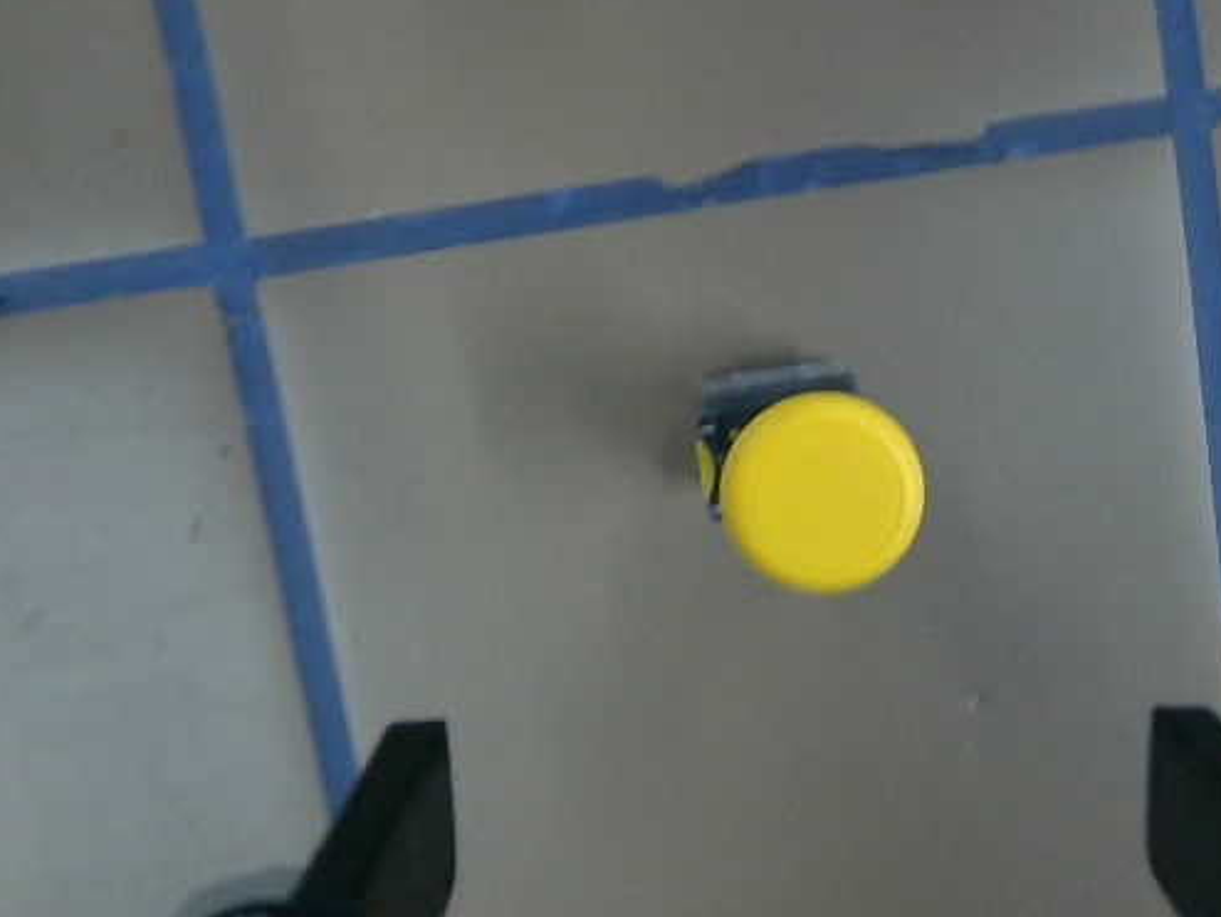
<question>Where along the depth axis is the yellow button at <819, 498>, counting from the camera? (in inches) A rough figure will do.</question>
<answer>Around 8 inches.</answer>
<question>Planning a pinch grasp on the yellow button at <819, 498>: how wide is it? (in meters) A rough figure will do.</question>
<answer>Roughly 0.04 meters.</answer>
